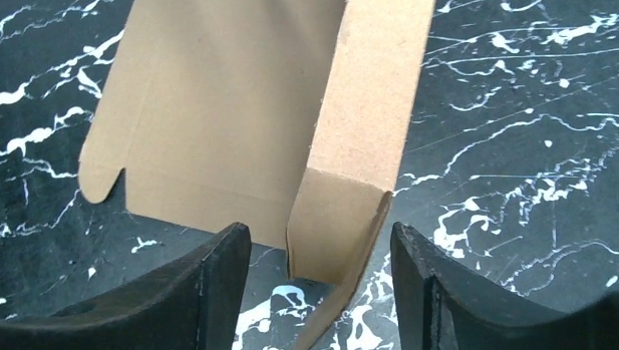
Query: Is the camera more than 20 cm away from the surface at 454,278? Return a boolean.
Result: False
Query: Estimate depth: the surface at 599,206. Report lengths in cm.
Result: Around 28.6 cm.
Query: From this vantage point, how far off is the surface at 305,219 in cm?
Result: Around 15.6 cm.
